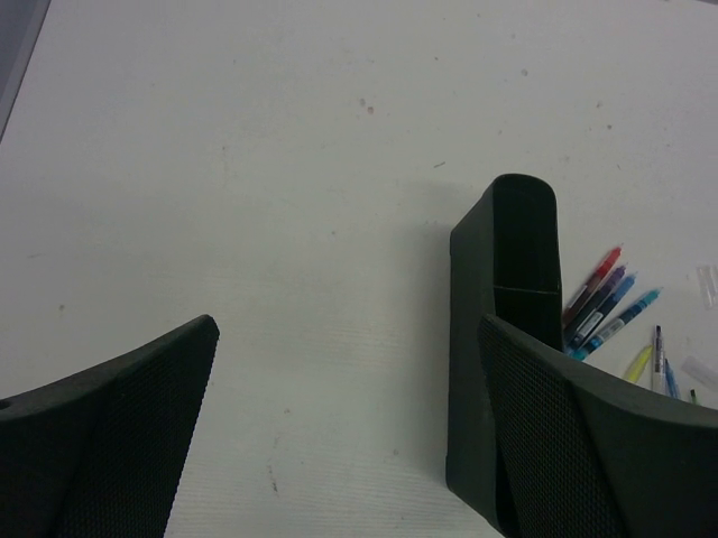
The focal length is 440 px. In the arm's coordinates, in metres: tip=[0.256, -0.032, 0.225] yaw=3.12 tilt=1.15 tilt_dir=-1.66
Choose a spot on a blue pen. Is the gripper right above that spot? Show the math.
Blue pen: at (624, 318)
Where the gripper would land: (312, 382)
Error right in the picture ≈ 0.288 m
Error up in the picture ≈ 0.059 m
Picture right, in the arm's axes = (cos(yaw), sin(yaw)) = (cos(3.12), sin(3.12)) = (-1.000, 0.022)
Picture up, in the arm's axes = (-sin(yaw), cos(yaw)) = (-0.022, -1.000)
Move = error right × picture right + error up × picture up = 0.288 × (-1.000, 0.022) + 0.059 × (-0.022, -1.000) = (-0.289, -0.053) m
Target = tip + move = (0.256, -0.032) + (-0.289, -0.053) = (-0.033, -0.085) m
Length of the move = √((-0.289)² + (-0.053)²) = 0.294 m
Lined up (within 0.02 m)? 0.294 ≥ 0.02, so no
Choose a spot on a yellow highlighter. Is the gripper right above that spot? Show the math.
Yellow highlighter: at (640, 363)
Where the gripper would land: (312, 382)
Error right in the picture ≈ 0.301 m
Error up in the picture ≈ 0.018 m
Picture right, in the arm's axes = (cos(yaw), sin(yaw)) = (cos(3.12), sin(3.12)) = (-1.000, 0.022)
Picture up, in the arm's axes = (-sin(yaw), cos(yaw)) = (-0.022, -1.000)
Move = error right × picture right + error up × picture up = 0.301 × (-1.000, 0.022) + 0.018 × (-0.022, -1.000) = (-0.301, -0.011) m
Target = tip + move = (0.256, -0.032) + (-0.301, -0.011) = (-0.045, -0.043) m
Length of the move = √((-0.301)² + (-0.011)²) = 0.301 m
Lined up (within 0.02 m)? 0.301 ≥ 0.02, so no
